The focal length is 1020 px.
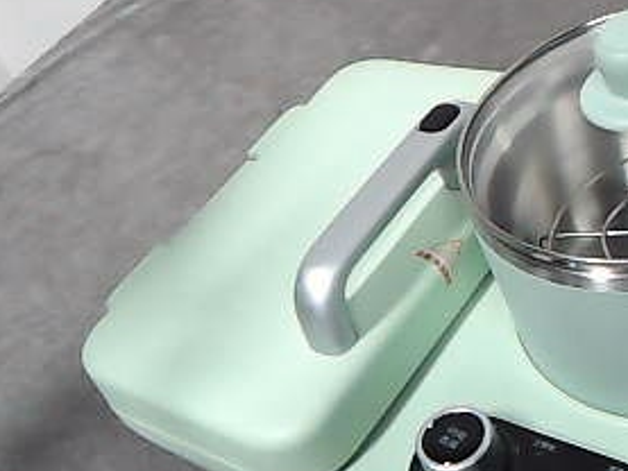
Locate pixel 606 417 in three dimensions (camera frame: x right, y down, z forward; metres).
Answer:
(0.119, 0.074, 0.405)

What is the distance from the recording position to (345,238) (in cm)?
44.0

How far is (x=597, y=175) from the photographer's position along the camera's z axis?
412 millimetres

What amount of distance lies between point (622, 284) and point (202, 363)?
0.681ft

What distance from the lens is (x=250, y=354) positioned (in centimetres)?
46.7

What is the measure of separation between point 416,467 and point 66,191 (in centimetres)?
48.5

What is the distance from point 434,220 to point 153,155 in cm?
38.8

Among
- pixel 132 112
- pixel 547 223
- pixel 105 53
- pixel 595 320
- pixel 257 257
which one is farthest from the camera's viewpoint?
pixel 105 53

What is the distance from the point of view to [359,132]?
1.834ft

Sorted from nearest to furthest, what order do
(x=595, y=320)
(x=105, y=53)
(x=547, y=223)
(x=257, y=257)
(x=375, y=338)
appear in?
(x=595, y=320) < (x=547, y=223) < (x=375, y=338) < (x=257, y=257) < (x=105, y=53)

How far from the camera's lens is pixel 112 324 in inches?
20.57

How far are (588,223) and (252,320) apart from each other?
0.540ft

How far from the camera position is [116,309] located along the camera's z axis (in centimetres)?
53.1

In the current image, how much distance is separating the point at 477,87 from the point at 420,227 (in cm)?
11.2

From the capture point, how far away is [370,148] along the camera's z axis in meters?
0.543

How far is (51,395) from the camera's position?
0.645m

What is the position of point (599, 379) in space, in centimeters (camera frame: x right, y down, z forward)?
(11.3, 5.7, 39.2)

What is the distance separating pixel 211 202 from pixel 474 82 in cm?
15.7

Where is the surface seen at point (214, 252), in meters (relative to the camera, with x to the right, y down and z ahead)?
(-0.051, 0.009, 0.532)

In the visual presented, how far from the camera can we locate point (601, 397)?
40.1cm

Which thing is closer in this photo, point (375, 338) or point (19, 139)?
point (375, 338)

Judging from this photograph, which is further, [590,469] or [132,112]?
[132,112]

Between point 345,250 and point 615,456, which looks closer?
point 615,456
